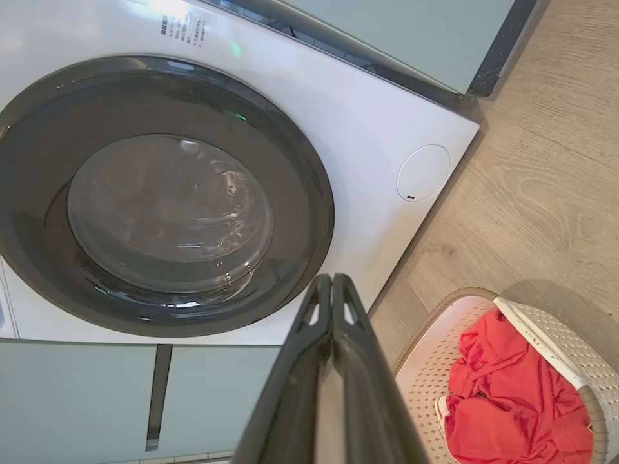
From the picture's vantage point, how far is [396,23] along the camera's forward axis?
0.440m

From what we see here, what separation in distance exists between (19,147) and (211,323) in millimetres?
401

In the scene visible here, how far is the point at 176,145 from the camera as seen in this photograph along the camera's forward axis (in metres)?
0.459

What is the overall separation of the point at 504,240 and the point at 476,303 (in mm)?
167

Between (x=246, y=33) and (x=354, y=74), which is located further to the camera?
(x=354, y=74)

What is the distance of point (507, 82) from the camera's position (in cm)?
54.7

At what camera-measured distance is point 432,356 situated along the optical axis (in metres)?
0.477

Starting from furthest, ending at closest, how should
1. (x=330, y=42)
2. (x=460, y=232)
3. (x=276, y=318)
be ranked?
(x=276, y=318) > (x=460, y=232) > (x=330, y=42)

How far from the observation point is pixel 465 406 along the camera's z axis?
0.446 m

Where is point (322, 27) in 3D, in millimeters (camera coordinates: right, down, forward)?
(16, -276, 423)

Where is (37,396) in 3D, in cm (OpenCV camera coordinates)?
(-56.9, 34.3, 67.0)

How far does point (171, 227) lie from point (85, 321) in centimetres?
22.1

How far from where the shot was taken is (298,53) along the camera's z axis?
42.4 centimetres

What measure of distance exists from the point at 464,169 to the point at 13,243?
74.5 cm

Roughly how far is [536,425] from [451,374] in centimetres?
13.3

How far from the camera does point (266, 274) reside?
0.603 meters

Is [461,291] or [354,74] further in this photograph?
[354,74]

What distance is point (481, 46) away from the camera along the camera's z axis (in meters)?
0.484

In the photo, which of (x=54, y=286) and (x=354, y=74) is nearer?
(x=354, y=74)

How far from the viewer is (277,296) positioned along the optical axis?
625mm

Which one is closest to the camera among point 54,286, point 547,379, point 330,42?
point 547,379

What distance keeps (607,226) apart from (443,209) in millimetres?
284

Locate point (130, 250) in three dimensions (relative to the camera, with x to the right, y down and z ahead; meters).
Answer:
(-0.301, 0.031, 0.549)
